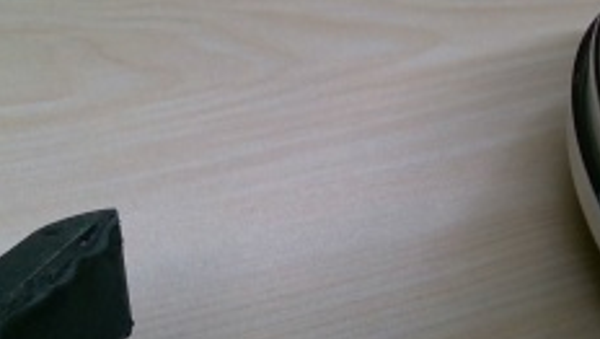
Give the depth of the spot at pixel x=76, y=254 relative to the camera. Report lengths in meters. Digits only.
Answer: 0.078
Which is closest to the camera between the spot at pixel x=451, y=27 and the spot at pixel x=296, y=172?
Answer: spot at pixel x=296, y=172
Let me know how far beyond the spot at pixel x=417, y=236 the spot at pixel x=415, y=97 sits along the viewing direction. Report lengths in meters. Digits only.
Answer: 0.031
